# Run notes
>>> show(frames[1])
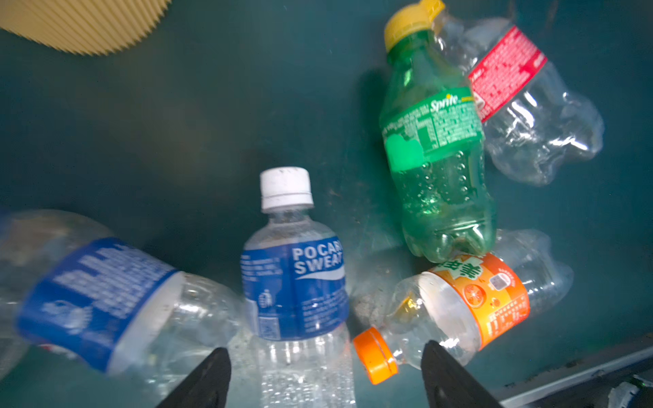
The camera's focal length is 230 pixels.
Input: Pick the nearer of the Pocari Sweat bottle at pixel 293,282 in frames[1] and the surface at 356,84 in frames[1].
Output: the Pocari Sweat bottle at pixel 293,282 in frames[1]
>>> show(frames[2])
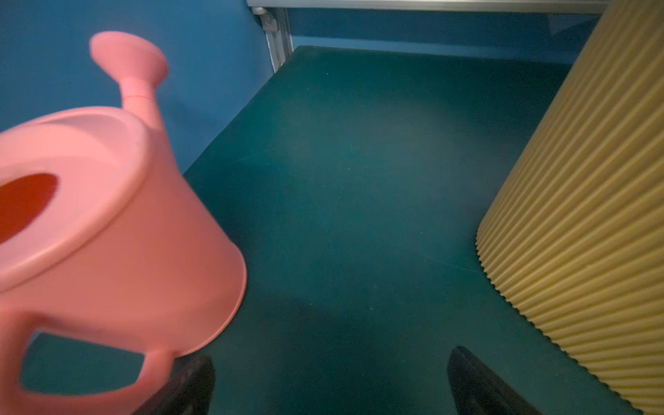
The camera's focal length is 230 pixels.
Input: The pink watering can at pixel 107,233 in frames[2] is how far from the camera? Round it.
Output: 0.08 m
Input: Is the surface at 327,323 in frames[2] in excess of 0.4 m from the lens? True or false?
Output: false
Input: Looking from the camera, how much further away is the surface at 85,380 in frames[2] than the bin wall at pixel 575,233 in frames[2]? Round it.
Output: 0.05 m
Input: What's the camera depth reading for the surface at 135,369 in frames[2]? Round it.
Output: 0.16 m
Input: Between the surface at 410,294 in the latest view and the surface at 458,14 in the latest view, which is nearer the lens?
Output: the surface at 410,294 in the latest view
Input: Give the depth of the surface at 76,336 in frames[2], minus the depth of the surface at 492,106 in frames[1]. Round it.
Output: -0.06 m
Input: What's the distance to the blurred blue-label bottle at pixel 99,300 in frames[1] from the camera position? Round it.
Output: 0.10 m
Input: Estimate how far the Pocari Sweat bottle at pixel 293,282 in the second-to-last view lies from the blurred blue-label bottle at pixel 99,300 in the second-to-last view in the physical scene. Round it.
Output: 0.09 m
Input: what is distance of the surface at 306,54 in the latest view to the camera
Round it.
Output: 0.39 m
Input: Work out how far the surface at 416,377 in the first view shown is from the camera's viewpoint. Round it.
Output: 0.20 m
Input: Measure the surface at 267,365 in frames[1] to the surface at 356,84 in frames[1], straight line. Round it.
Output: 0.20 m
